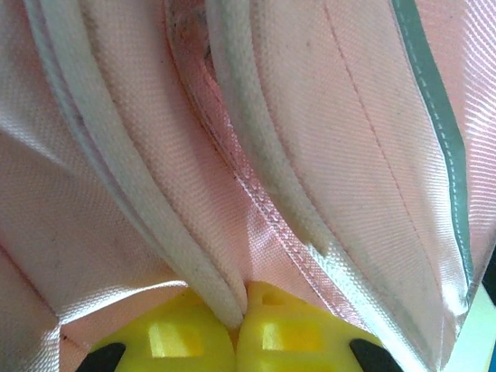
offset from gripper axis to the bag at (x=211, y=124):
0.6 centimetres left / 4.6 centimetres up
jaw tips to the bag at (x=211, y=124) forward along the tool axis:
0.9 centimetres
